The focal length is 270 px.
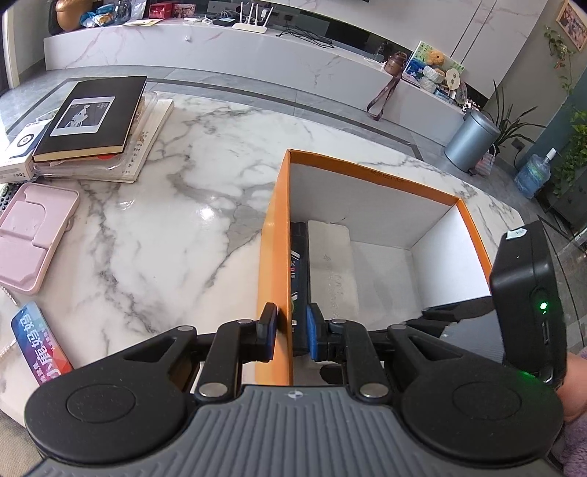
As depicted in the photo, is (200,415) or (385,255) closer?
(200,415)

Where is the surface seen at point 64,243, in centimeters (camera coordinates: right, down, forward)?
(-25.6, -0.2, 22.6)

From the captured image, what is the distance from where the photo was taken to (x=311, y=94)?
1473 millimetres

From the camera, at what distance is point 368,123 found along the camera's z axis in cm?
146.4

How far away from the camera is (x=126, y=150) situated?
0.930 feet

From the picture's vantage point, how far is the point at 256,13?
1.192 m

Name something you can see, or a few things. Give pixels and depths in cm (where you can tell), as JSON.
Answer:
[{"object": "box wall", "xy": [273, 257]}, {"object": "marble table", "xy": [191, 235], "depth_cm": 28.4}]

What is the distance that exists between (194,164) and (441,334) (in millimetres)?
345

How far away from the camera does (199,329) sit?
232 mm

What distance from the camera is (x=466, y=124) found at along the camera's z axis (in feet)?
4.557

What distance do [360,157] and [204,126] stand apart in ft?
0.896

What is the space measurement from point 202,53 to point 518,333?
5.797 ft

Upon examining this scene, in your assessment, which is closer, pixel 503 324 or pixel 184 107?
pixel 503 324

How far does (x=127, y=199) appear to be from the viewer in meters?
0.283

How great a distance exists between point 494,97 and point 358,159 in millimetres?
1986

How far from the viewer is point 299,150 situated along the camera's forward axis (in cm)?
22.7

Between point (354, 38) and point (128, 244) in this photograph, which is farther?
point (354, 38)

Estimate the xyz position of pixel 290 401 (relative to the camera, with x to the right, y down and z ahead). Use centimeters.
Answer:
(-0.1, 3.6, 5.5)
